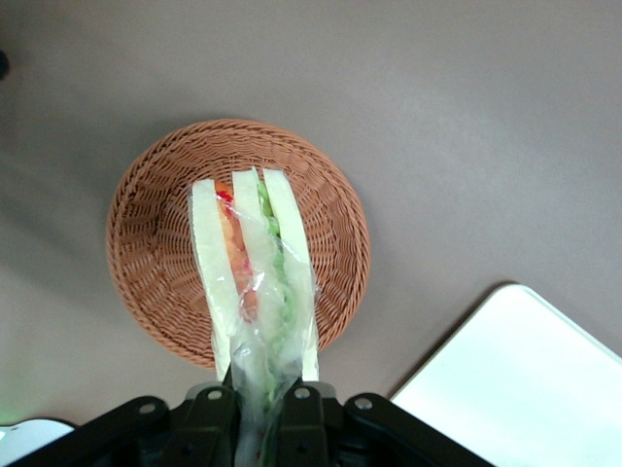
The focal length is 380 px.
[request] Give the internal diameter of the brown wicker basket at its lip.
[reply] around 11 inches
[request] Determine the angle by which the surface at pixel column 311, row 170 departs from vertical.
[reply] around 30°
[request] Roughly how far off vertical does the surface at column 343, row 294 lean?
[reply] around 30°
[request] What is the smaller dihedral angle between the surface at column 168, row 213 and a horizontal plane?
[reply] around 8°
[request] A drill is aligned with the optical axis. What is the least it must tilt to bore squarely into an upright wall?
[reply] around 75°
